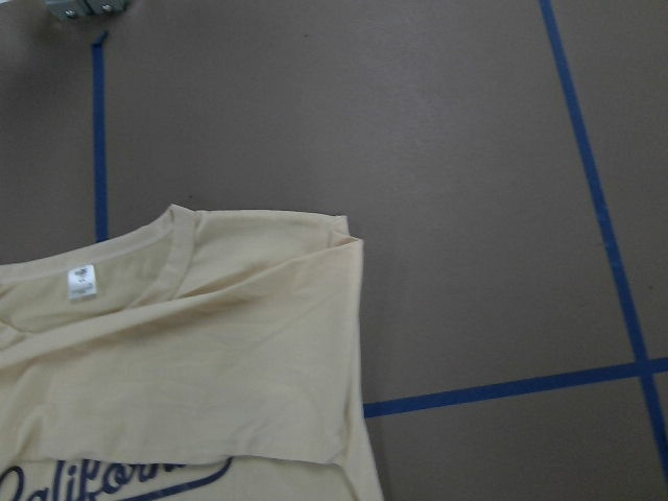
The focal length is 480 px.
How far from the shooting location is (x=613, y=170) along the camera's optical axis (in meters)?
0.39

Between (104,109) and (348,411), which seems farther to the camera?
(104,109)

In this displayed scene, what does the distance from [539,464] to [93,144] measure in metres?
0.43

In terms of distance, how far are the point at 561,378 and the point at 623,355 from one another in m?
0.05

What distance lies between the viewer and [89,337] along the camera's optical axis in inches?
14.57

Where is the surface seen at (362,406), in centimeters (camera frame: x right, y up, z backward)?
(2.0, -11.6, -35.5)

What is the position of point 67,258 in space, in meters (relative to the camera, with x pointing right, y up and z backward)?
(-0.215, -0.008, -0.386)

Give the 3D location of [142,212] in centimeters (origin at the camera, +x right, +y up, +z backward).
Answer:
(-15.7, 3.0, -39.4)

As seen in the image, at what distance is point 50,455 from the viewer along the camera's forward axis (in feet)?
1.15

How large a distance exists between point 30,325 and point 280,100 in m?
0.27

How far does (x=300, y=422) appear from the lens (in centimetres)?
35.3

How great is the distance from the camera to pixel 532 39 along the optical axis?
1.379 feet

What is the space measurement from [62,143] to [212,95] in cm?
13.4

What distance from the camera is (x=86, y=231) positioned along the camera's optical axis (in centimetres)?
39.2

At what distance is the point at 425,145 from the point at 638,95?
18.6 cm

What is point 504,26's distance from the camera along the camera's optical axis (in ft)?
1.39

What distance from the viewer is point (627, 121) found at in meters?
0.40

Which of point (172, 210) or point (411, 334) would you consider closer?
point (411, 334)

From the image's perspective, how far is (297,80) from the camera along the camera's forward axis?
0.42m

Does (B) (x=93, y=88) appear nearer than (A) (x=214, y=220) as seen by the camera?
No

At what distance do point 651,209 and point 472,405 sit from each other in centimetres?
21.2
